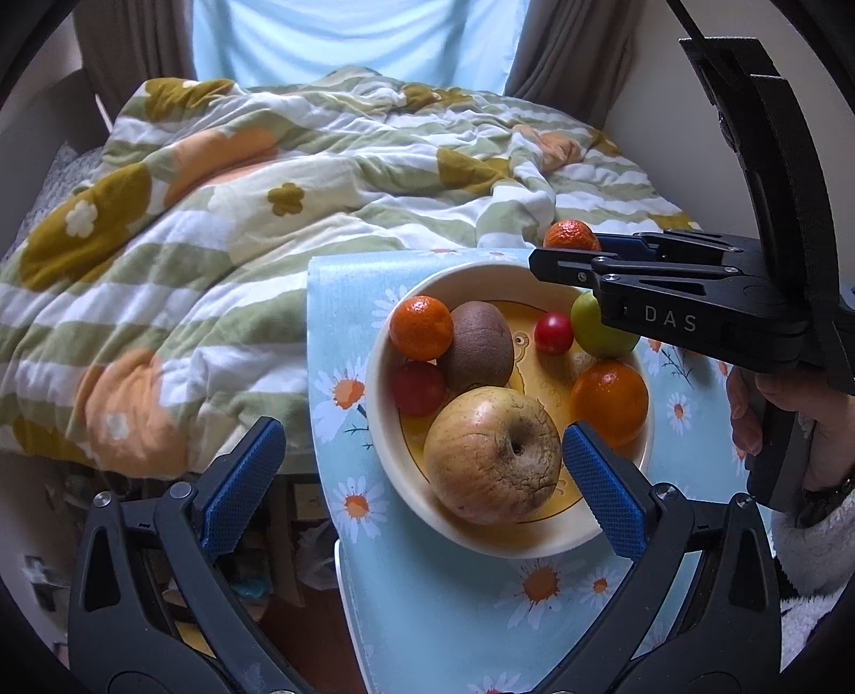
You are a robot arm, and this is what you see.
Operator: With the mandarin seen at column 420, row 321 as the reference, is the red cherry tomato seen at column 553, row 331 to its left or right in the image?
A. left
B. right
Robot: B
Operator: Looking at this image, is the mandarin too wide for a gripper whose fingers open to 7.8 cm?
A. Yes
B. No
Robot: B
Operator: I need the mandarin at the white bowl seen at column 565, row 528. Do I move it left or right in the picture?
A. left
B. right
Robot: B
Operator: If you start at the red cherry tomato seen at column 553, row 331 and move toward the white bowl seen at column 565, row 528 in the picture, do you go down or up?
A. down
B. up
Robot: A
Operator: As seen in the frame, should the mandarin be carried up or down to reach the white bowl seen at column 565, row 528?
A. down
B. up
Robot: A
